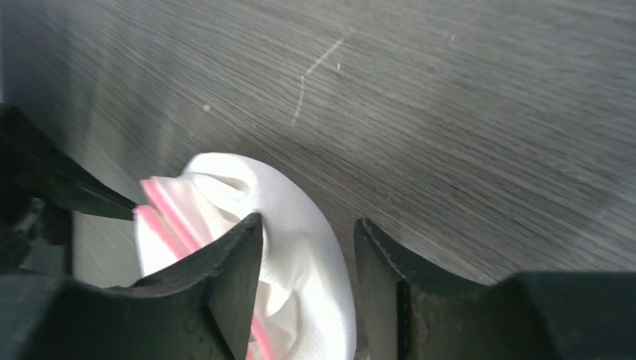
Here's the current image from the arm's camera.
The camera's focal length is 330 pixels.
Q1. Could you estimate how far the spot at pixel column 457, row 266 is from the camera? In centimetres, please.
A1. ~15.1 cm

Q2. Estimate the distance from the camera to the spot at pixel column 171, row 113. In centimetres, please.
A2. ~26.1 cm

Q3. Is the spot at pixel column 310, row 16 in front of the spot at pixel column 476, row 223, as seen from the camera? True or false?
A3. false

